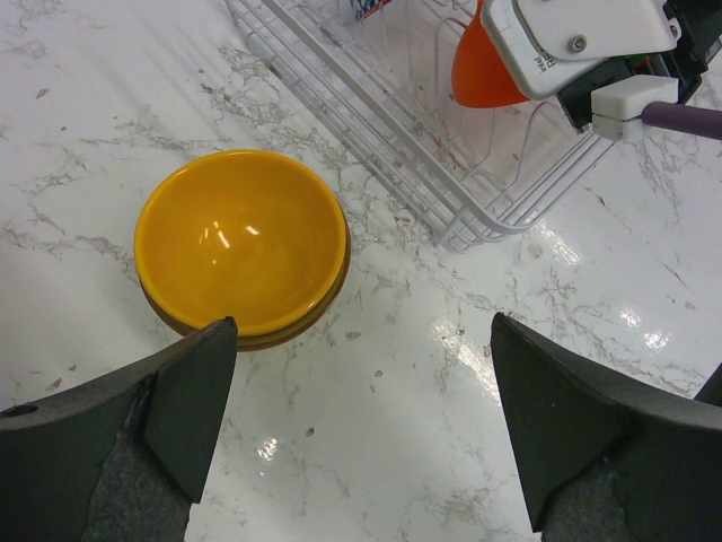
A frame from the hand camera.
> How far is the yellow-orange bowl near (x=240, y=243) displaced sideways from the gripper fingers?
Left 7.5 centimetres.
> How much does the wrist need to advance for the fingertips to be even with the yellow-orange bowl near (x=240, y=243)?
About 10.5 centimetres.
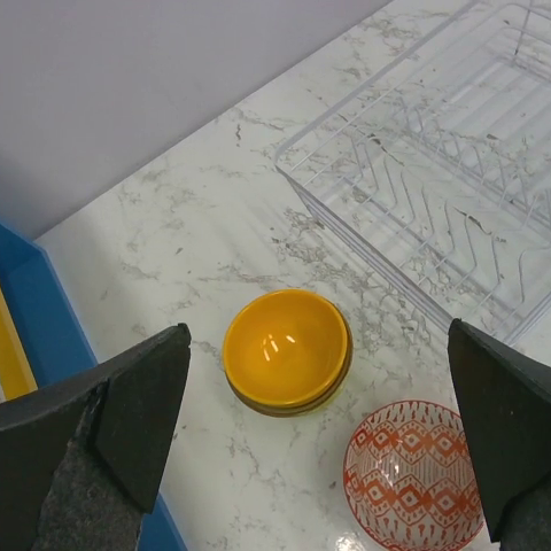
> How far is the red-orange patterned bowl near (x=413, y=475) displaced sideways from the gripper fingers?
Right 8.3 centimetres.
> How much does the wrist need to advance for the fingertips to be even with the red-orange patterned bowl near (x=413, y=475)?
About 3.6 centimetres.
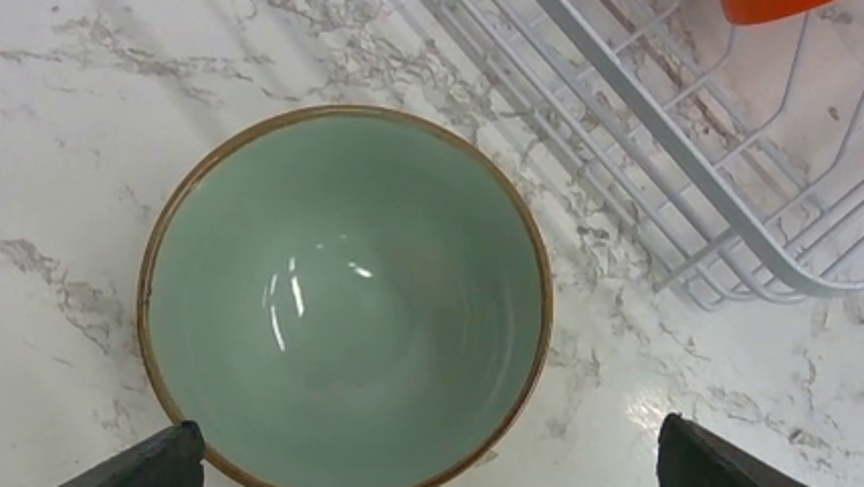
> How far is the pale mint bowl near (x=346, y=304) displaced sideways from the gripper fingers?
Left 3.0 centimetres.
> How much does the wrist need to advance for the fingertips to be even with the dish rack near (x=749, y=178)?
About 18.2 centimetres.
